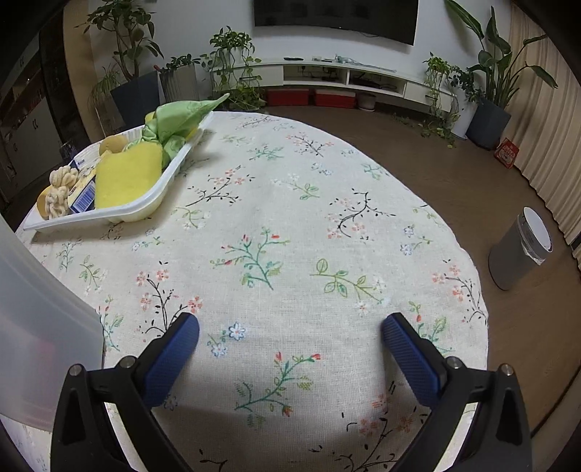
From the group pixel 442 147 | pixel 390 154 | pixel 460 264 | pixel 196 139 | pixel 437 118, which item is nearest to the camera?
pixel 460 264

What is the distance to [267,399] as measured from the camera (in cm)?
8.8

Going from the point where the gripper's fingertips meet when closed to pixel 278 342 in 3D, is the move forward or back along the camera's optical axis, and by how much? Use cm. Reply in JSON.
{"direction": "back", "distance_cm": 2.4}

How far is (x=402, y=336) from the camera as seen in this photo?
0.09 m

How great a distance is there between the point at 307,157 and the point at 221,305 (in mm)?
160

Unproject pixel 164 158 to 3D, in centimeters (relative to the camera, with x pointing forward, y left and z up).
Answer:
(16.6, 11.5, 8.5)

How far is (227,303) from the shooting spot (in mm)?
118

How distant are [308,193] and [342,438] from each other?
165 millimetres

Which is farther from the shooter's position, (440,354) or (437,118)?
(437,118)

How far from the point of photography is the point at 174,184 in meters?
0.18

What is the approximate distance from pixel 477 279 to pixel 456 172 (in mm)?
1431

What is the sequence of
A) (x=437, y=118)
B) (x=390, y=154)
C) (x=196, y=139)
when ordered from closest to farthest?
(x=196, y=139) → (x=390, y=154) → (x=437, y=118)

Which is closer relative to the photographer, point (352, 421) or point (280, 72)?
point (352, 421)

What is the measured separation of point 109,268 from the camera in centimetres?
12.8

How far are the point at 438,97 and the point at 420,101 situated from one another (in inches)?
7.40

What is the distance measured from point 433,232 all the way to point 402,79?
1859mm

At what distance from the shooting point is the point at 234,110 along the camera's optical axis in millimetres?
1348

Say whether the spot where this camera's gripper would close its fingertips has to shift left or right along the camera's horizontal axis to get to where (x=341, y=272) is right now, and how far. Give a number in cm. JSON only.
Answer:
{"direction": "right", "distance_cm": 2.9}

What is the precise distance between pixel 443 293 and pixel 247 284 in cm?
12.2

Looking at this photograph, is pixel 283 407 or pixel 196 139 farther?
pixel 196 139

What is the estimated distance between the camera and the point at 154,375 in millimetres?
62

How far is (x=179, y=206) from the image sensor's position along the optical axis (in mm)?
165

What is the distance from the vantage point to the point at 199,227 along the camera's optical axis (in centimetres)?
15.1

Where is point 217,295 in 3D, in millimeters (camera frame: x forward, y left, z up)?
(120, 41, -25)

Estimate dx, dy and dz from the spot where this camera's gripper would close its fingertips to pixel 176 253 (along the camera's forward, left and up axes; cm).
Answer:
(0.8, 7.8, 3.5)

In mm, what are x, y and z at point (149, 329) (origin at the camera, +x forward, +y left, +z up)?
(106, 83, -45)

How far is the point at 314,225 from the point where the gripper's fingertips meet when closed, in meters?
0.06
